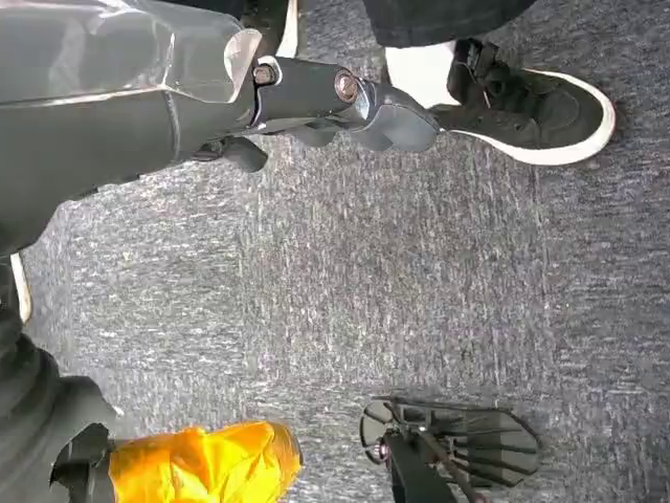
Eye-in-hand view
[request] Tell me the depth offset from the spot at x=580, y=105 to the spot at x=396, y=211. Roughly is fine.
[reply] 16 cm
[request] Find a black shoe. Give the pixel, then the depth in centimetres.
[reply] x=532, y=104, 50 cm
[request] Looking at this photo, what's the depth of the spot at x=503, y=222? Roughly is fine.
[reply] 58 cm
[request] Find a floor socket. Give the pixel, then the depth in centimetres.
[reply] No floor socket in this image
